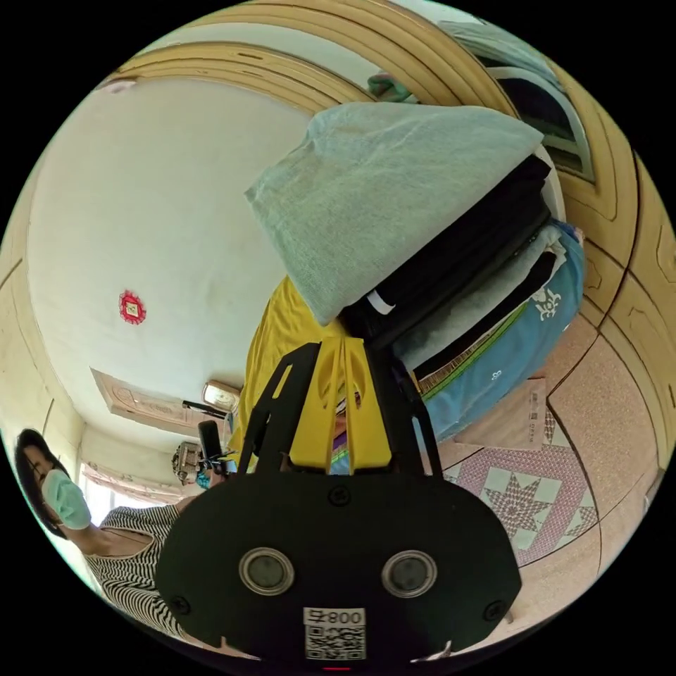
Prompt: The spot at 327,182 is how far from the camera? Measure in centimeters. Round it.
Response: about 26 centimeters

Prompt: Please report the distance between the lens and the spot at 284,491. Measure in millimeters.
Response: about 45 millimeters

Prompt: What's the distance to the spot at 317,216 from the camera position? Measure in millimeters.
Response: about 256 millimeters

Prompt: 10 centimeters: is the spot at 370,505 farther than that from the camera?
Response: no

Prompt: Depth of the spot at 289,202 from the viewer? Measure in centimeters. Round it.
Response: about 29 centimeters

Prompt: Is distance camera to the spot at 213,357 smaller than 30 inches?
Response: no

